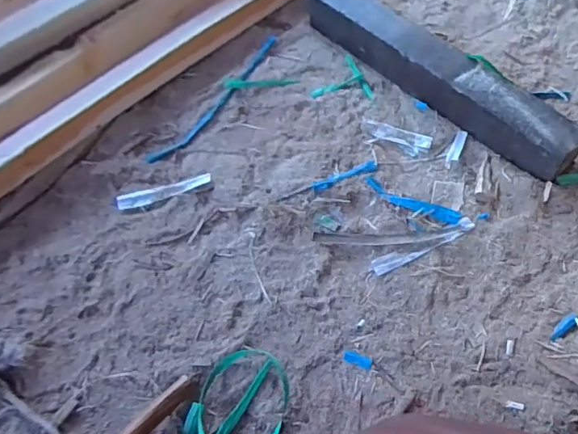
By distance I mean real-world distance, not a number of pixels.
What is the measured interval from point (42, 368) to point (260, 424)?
37.4 centimetres

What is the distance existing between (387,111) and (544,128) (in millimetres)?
326

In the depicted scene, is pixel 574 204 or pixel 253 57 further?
pixel 253 57

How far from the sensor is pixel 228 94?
1.139 meters

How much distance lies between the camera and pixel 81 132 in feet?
3.508

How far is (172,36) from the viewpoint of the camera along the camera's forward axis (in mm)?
1230

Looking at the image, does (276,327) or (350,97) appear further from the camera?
(350,97)

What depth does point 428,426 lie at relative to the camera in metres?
0.299

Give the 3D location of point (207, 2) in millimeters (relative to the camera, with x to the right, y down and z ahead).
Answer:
(-170, -482, 1266)

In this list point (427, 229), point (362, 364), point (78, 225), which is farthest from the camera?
point (78, 225)

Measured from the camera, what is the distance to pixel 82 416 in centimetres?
82.0

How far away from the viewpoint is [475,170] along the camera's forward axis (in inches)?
37.29

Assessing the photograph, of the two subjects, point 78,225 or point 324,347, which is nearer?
point 324,347

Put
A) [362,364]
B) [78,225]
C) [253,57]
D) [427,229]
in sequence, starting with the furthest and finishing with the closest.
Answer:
[253,57] → [78,225] → [427,229] → [362,364]

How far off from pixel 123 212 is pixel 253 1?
2.084ft

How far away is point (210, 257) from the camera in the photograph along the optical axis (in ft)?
3.087

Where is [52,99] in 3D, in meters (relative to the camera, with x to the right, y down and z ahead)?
(-0.444, -0.216, 1.094)

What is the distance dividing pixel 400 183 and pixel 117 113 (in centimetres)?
59.7

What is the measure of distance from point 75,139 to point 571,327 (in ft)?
3.321

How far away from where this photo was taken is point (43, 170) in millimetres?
1065

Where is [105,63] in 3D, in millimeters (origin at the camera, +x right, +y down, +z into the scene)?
(-362, -303, 1149)

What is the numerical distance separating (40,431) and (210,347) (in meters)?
0.277

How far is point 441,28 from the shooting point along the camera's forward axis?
3.867 ft
